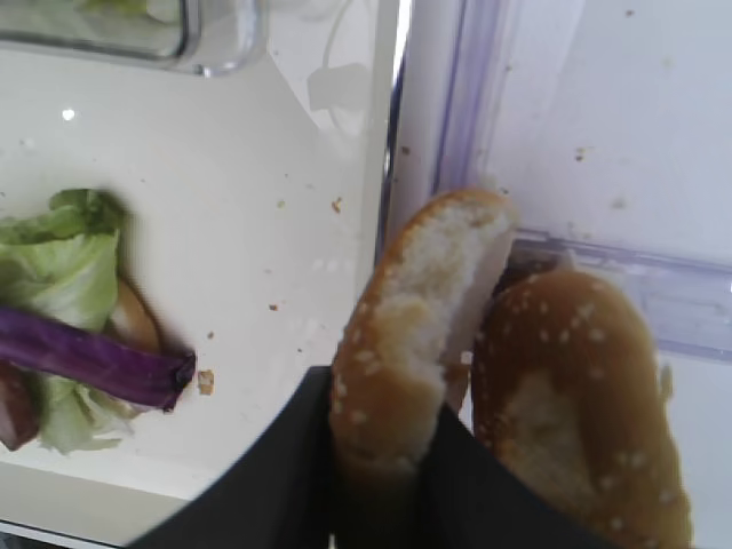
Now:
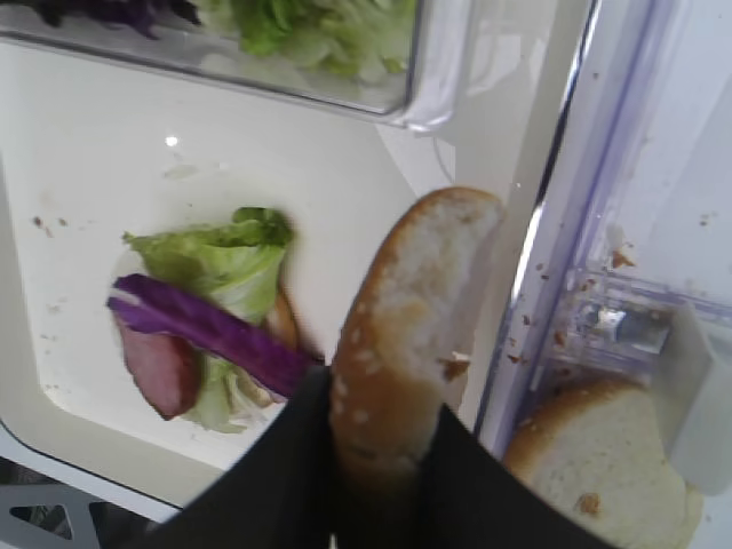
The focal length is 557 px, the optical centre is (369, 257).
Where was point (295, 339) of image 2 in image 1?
[156, 337]
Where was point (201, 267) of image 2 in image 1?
[21, 268]
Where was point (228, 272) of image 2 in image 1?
[52, 272]
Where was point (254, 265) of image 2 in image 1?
[79, 261]
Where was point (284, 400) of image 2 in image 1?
[153, 409]
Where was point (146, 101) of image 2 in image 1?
out of view
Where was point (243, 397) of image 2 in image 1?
[102, 411]
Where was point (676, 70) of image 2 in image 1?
out of view
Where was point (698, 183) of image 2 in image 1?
[569, 114]
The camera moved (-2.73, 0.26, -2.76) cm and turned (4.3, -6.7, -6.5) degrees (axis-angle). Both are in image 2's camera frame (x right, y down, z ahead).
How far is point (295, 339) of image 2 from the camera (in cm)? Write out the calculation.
Match in image 1: (156, 337)
Lens distortion: small
Corrected for the turn = (156, 337) rotated by (-4.3, 6.7, 6.5) degrees = (216, 356)
Shift in x = 216 - 295 = -79 px
Pixels from centre = 216 - 369 = -153 px
Depth = (focal length × move right - pixels from centre × move ahead) / shift = (557 × (-2.73) - (-153) × (-2.76)) / (-79) = (-1520.61 - 422.28) / (-79) = -1942.89 / (-79) = 24.6 cm
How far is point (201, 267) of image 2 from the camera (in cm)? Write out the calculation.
Match in image 1: (21, 268)
Lens distortion: small
Corrected for the turn = (21, 268) rotated by (-4.3, 6.7, 6.5) degrees = (104, 274)
Shift in x = 104 - 201 = -97 px
Pixels from centre = 104 - 369 = -265 px
Depth = (focal length × move right - pixels from centre × move ahead) / shift = (557 × (-2.73) - (-265) × (-2.76)) / (-97) = (-1520.61 - 731.4) / (-97) = -2252.01 / (-97) = 23.2 cm
